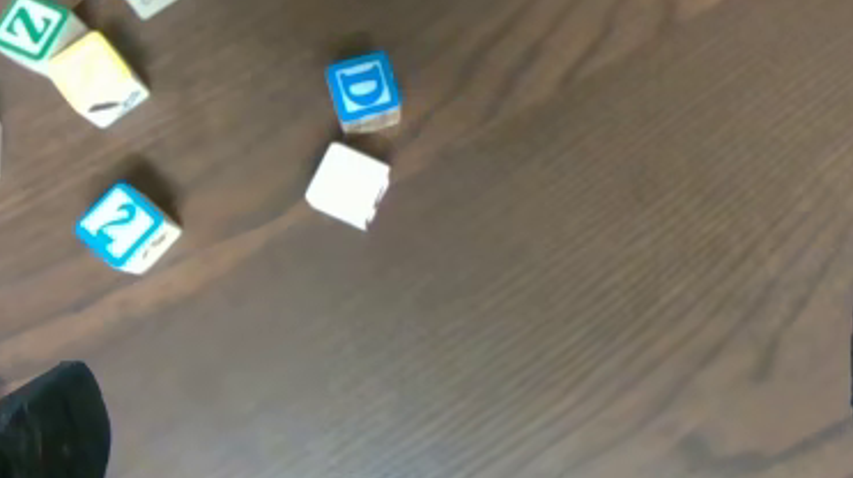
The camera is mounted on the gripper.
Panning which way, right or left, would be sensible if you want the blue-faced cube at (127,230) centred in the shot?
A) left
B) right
A) left
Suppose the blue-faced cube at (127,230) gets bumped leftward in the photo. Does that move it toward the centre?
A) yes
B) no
B) no
